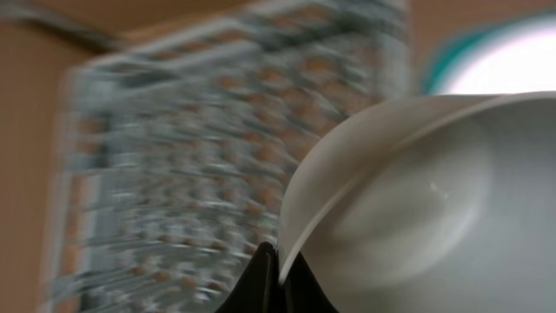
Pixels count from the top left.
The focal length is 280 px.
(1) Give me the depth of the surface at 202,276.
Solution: approximately 38.0 cm
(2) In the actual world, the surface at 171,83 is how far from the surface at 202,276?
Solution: approximately 28.0 cm
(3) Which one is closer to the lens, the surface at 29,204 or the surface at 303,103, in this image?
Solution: the surface at 303,103
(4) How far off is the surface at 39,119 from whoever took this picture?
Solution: approximately 57.2 cm
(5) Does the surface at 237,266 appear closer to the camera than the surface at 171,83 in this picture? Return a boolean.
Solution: true
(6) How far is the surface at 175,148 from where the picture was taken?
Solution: approximately 43.0 cm
